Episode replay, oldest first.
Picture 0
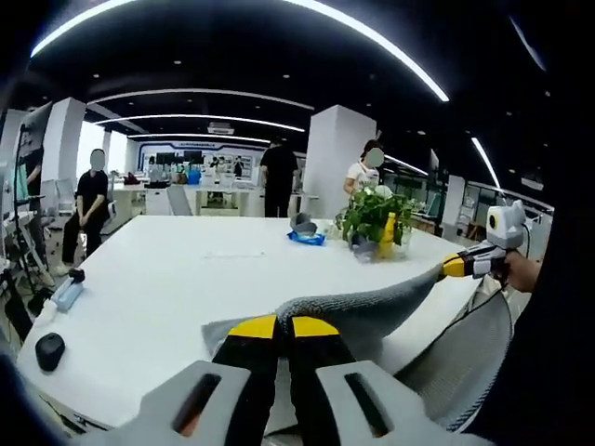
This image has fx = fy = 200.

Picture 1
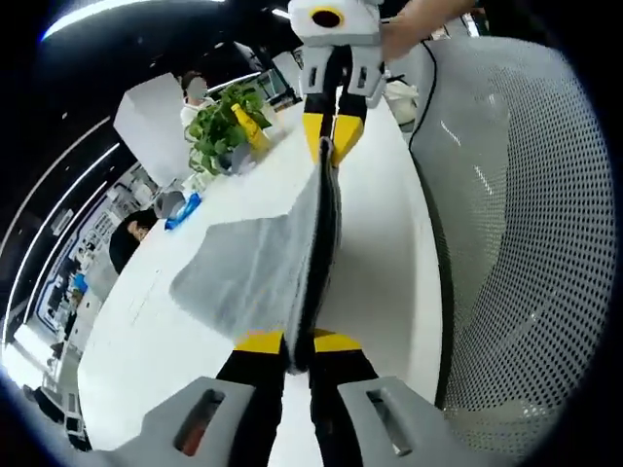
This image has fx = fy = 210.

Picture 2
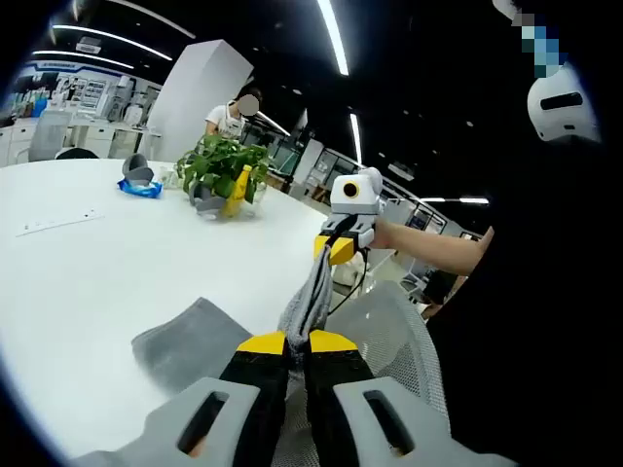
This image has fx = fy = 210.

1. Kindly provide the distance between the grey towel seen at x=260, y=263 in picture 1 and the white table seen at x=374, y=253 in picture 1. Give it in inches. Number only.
5.8
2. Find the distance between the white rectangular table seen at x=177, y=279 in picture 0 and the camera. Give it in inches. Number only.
18.5
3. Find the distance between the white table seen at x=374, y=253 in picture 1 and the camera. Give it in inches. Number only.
8.0
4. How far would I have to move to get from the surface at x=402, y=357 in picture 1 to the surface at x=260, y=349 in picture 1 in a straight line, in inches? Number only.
4.4
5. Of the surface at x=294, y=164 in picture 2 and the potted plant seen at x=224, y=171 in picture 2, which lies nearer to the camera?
potted plant seen at x=224, y=171 in picture 2
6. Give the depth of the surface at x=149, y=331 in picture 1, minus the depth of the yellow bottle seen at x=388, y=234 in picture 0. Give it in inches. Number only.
-19.8
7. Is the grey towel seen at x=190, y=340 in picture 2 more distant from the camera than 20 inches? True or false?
false
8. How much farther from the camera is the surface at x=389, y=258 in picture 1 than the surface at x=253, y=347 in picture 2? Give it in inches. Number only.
4.2
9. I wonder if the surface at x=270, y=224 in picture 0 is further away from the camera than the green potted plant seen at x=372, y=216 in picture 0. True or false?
true
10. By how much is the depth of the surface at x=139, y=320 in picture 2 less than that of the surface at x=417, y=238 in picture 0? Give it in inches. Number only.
42.3
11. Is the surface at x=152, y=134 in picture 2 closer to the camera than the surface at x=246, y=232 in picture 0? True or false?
false
